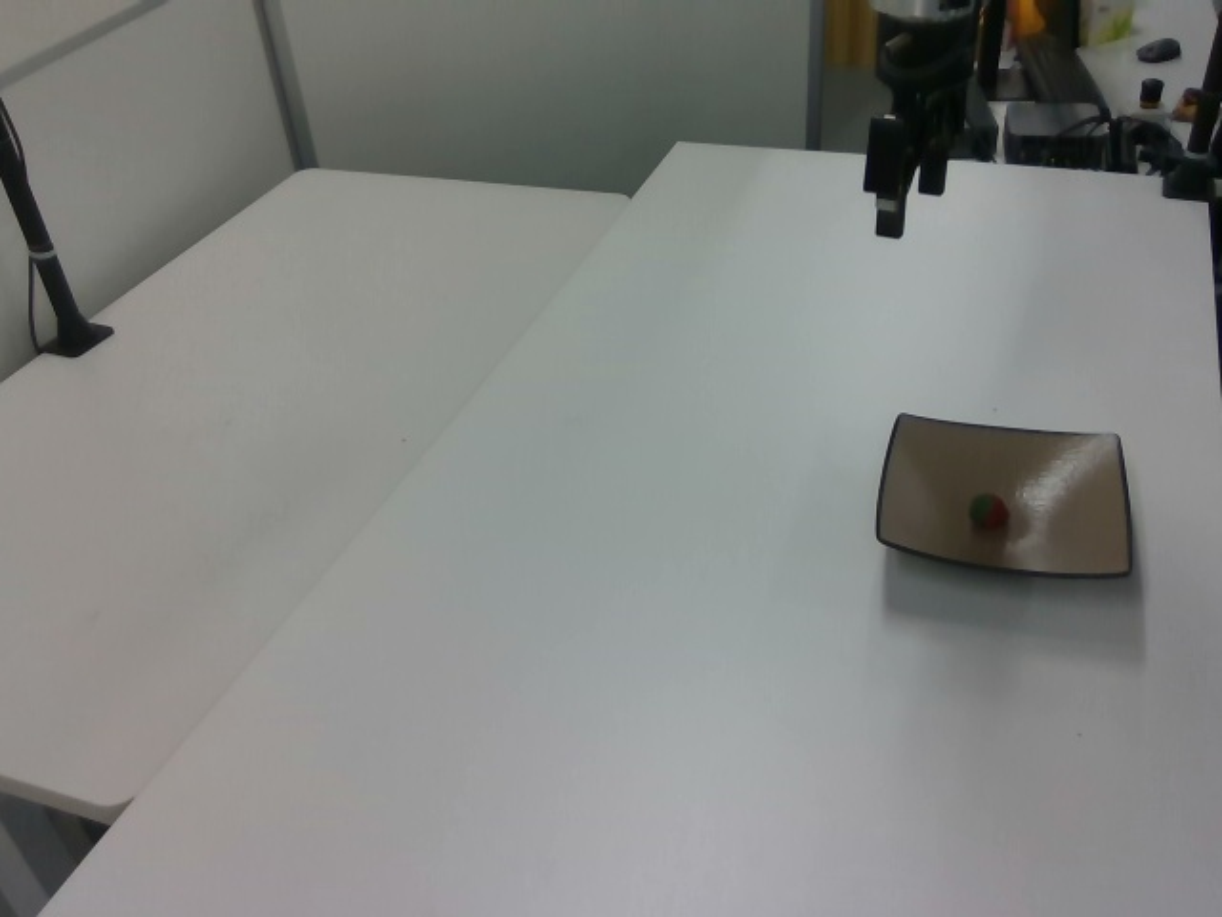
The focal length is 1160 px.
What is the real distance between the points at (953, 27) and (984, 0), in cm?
2.7
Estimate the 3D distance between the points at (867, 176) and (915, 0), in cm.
12.9
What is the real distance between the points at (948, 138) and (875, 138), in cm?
10.8
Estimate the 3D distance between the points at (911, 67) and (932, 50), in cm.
1.9
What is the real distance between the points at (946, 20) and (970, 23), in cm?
2.4
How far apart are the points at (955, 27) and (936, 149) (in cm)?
13.5
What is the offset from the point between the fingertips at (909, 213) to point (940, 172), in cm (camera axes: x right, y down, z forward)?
2.9, -3.7, 1.3
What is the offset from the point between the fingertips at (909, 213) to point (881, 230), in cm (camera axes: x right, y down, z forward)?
-3.3, 2.2, -3.9
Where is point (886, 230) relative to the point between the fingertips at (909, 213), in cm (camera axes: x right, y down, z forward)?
-2.9, 2.3, -4.3
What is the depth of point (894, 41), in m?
0.870
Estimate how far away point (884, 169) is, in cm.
91.7
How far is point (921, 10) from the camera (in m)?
0.840
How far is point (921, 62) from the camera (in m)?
0.866
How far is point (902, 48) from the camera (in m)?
0.869
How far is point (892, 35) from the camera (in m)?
0.869
